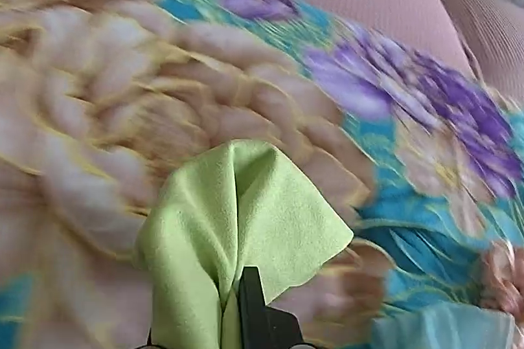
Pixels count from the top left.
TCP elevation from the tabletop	39 millimeters
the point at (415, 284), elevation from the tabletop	0 millimeters
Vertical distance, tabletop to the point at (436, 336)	27 millimeters
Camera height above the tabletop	163 millimeters
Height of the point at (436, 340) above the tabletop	28 millimeters
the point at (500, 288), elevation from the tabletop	24 millimeters
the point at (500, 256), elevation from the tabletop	20 millimeters
